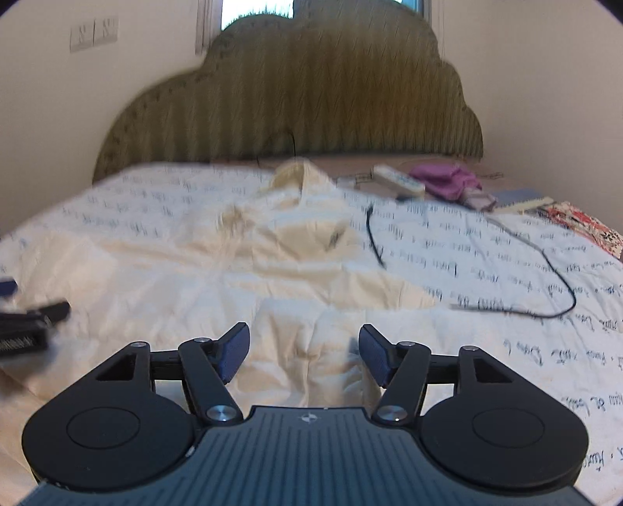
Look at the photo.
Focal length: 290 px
(1) If I'm looking through this camera, how far away is the white power strip at (397, 180)?
Solution: The estimated depth of the white power strip at (397, 180) from the camera is 787 mm.
(2) Check whether the distance from the camera to the jacket at (234, 265) exceeds 170 mm.
Solution: yes
(3) how far is the purple cloth at (444, 181) from the jacket at (234, 265) in real life
Solution: Between the jacket at (234, 265) and the purple cloth at (444, 181), the distance is 727 mm.
